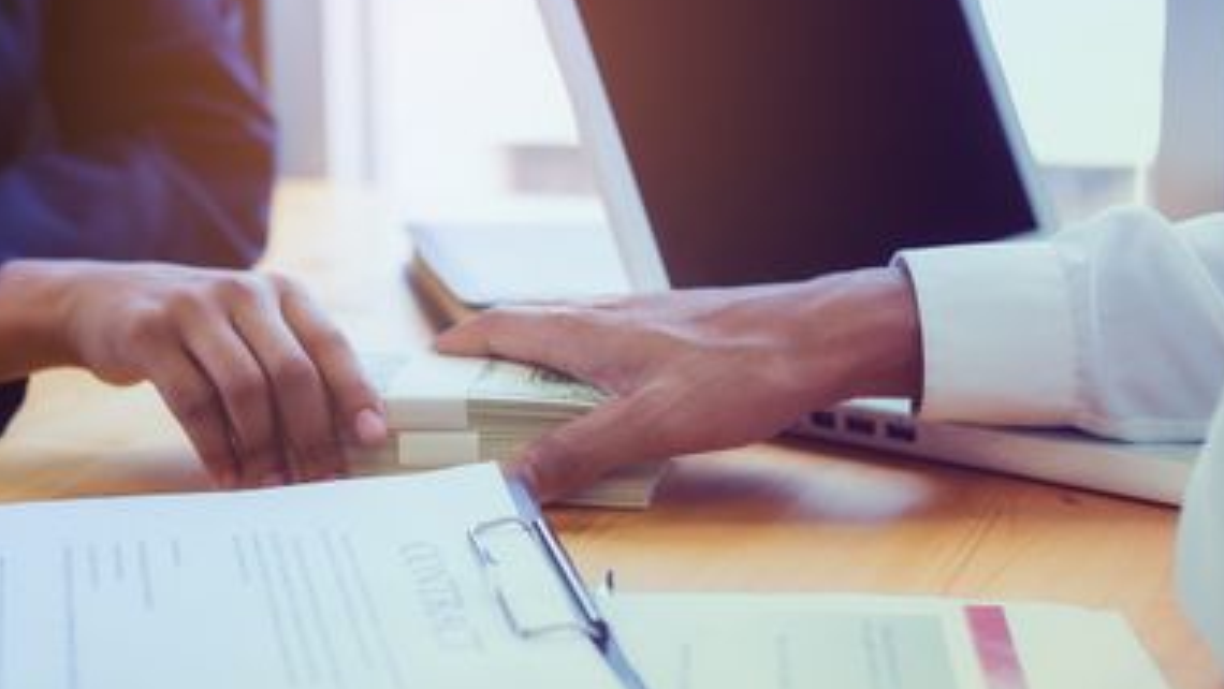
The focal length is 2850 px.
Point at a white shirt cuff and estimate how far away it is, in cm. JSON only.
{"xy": [996, 333], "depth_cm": 112.0}
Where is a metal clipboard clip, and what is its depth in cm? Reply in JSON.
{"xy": [513, 565], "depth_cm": 96.8}
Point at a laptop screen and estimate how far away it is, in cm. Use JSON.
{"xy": [790, 78], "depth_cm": 132.8}
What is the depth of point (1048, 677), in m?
0.927
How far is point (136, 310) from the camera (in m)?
1.152
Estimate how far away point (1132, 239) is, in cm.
112.5
